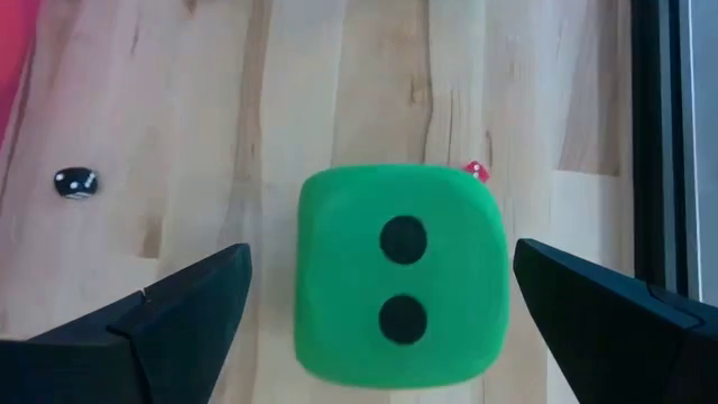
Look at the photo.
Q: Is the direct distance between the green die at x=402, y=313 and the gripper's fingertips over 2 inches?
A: No.
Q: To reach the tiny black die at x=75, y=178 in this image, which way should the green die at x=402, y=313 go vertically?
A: up
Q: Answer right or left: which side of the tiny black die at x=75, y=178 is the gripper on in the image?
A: right
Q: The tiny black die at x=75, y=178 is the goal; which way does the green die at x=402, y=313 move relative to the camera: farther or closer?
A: farther
